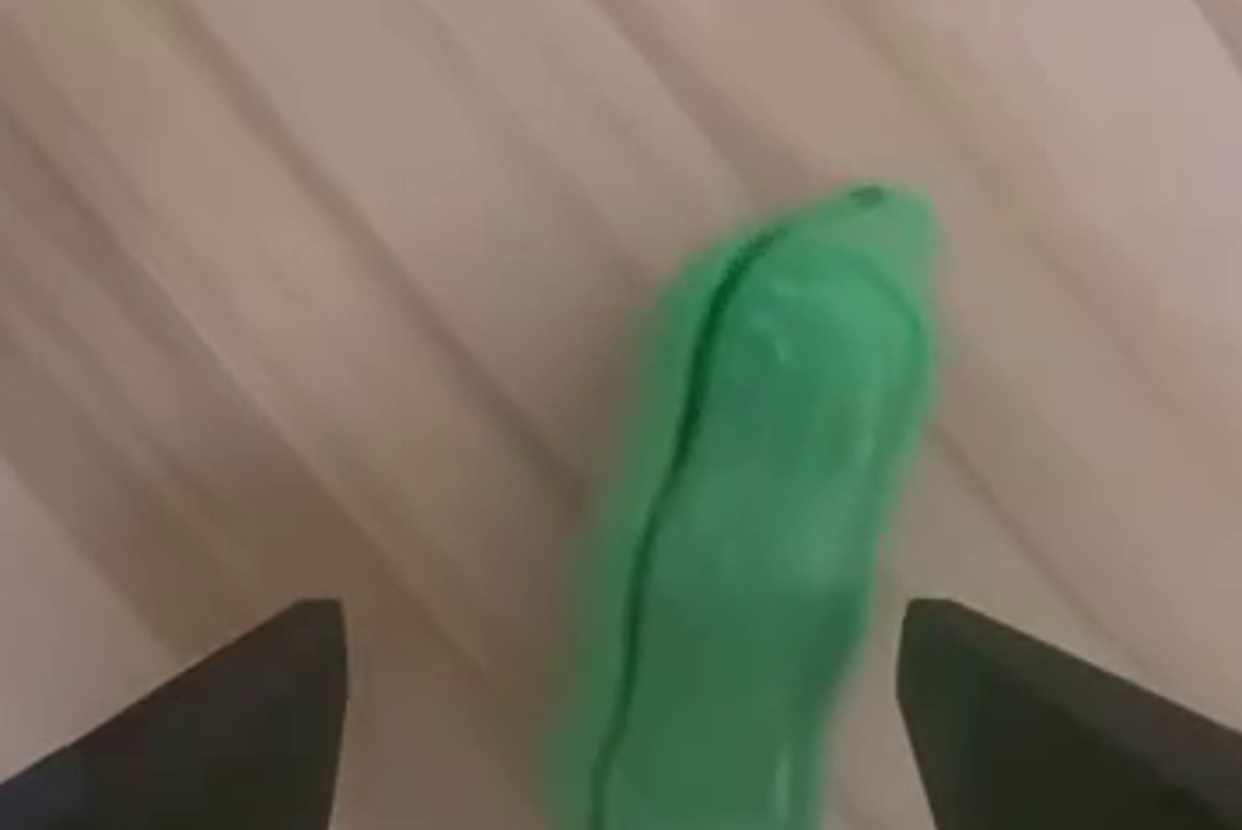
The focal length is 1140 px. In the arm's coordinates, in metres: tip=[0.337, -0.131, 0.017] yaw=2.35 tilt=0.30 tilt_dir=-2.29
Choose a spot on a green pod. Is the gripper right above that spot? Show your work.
Green pod: pixel (746, 583)
Spot straight below the gripper: (637, 615)
Error right in the picture ≈ 0.011 m
Error up in the picture ≈ 0.004 m
Picture right, in the arm's axes = (cos(yaw), sin(yaw)) = (cos(2.35), sin(2.35)) = (-0.703, 0.711)
Picture up, in the arm's axes = (-sin(yaw), cos(yaw)) = (-0.711, -0.703)
Move = error right × picture right + error up × picture up = 0.011 × (-0.703, 0.711) + 0.004 × (-0.711, -0.703) = (-0.011, 0.005) m
Target = tip + move = (0.337, -0.131) + (-0.011, 0.005) = (0.326, -0.126) m
Distance to move = √((-0.011)² + 0.005²) = 0.012 m
Lined up (within 0.02 m)? 0.012 < 0.02, so yes
